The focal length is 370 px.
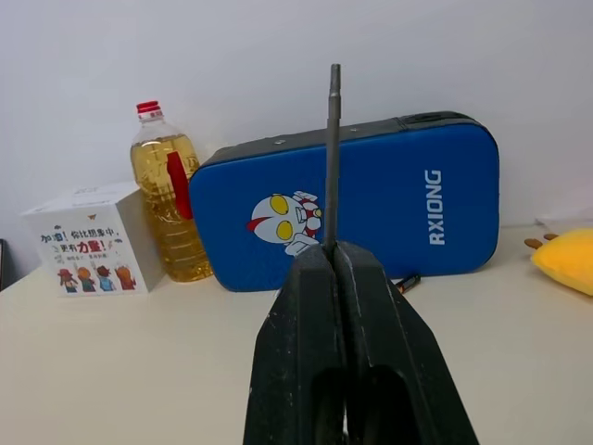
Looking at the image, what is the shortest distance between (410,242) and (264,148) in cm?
21.1

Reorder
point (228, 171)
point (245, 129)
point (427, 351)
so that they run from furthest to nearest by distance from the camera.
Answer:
1. point (245, 129)
2. point (228, 171)
3. point (427, 351)

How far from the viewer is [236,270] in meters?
0.49

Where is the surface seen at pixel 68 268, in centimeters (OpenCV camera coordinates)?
(-34.9, 6.8, 56.6)

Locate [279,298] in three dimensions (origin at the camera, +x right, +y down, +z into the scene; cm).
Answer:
(-0.3, 1.5, 7.6)

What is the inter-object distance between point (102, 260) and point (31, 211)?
0.412 ft

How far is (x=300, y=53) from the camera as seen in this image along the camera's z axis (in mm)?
512

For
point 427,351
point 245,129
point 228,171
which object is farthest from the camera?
point 245,129

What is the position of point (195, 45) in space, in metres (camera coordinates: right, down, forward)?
(-0.141, -0.261, 0.530)

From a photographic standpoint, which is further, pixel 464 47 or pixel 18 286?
pixel 18 286

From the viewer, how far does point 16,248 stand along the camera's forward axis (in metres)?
0.77

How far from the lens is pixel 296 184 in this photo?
0.43 m

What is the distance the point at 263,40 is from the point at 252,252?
0.30 metres

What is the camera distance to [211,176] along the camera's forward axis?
1.446 feet

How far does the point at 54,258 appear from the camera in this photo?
561 mm

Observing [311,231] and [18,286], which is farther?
[18,286]

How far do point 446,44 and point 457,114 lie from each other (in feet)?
0.38

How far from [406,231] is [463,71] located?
0.776ft

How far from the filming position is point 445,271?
45.7cm

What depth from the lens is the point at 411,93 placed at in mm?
506

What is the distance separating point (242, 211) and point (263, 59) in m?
0.23

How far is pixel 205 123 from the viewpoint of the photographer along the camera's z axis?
573 millimetres
